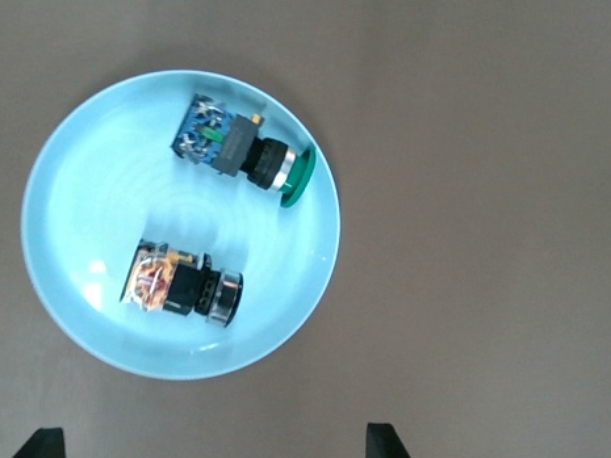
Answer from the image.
> Suppose a robot drags the orange switch at (x=185, y=286) a little to the left. Relative to the image, is that toward the centre or away from the centre?
away from the centre
> When the green cap at (x=301, y=177) is spotted before the orange switch at (x=185, y=286) during a straight side-to-side glance across the photo, toward which side, right or left, is the glance moving?
left
